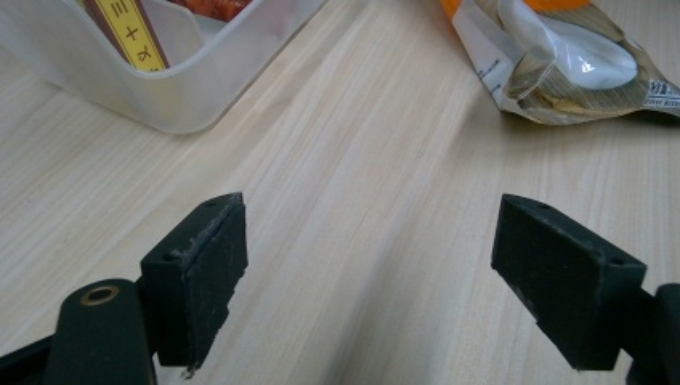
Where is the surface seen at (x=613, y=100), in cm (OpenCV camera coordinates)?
(14.3, -4.9, 18.1)

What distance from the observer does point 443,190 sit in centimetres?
18.4

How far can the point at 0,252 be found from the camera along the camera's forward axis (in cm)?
16.0

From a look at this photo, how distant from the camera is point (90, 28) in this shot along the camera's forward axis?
5.08 inches

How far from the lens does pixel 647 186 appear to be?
187 millimetres

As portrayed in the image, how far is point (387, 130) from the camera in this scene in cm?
20.4

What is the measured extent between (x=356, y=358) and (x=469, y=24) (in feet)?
0.665

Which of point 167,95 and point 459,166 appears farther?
point 459,166

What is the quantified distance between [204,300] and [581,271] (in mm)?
76

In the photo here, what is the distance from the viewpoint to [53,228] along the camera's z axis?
167mm

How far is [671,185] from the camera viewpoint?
188mm

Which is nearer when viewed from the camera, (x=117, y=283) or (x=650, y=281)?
(x=117, y=283)

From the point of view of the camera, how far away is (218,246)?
7.8cm

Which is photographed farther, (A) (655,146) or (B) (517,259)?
(A) (655,146)

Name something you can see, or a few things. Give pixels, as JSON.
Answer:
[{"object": "clear bin", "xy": [172, 92]}]

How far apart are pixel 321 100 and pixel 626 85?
0.169 m

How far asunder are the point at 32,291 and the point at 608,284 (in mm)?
205

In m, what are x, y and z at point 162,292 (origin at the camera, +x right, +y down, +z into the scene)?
(-0.033, 0.019, 0.065)
